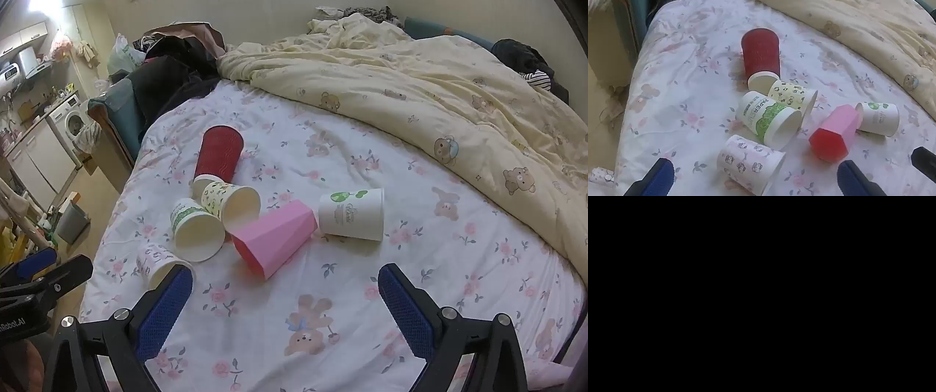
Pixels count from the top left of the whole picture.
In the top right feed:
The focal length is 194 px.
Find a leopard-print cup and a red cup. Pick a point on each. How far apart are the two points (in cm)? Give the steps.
Leopard-print cup: at (792, 97), depth ~ 30.4 cm
Red cup: at (760, 55), depth ~ 36.3 cm
Difference in the image plane ~ 9.6 cm
Depth difference = 36.3 - 30.4 = 5.9 cm
Total distance = sqrt(difference in the image plane**2 + depth difference**2) = sqrt(9.6**2 + 5.9**2) = 11.3 cm
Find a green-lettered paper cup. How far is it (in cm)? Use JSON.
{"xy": [770, 119], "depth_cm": 26.1}
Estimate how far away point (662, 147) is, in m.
0.262
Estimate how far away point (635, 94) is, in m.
0.314
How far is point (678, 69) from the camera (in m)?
0.368
